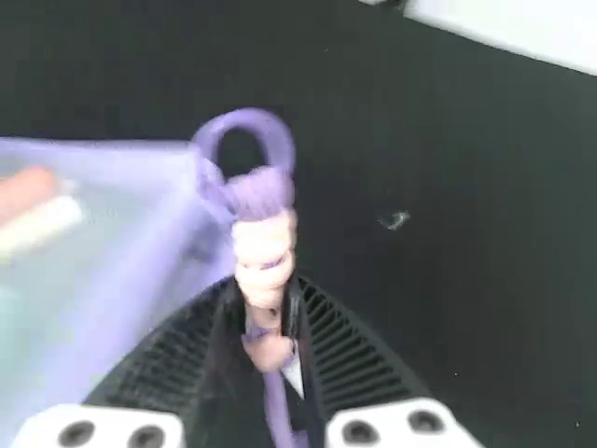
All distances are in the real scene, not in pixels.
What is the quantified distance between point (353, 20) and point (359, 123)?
8.7cm

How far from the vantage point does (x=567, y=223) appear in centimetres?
33.7

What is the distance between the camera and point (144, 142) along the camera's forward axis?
27.5cm

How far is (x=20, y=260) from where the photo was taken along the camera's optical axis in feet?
0.801

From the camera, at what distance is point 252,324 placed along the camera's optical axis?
0.132 m

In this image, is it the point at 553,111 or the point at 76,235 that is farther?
the point at 553,111

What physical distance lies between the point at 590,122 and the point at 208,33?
32.7 cm

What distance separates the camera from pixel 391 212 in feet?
0.998

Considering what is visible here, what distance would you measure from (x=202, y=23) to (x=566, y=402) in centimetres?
37.7

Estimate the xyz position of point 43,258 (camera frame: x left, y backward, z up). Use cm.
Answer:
(14.5, -24.7, -2.3)

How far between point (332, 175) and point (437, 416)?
232mm

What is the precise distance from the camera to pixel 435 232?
0.309 metres

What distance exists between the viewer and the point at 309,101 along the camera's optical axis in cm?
30.8

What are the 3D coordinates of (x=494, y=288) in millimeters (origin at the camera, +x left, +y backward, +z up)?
(-147, -310, -51)

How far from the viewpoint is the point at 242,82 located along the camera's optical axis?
29.9 cm

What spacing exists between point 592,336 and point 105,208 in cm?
36.1

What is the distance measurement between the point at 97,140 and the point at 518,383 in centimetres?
32.9

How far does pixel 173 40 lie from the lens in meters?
0.294

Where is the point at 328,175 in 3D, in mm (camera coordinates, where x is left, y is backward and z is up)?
(-25, -300, 31)
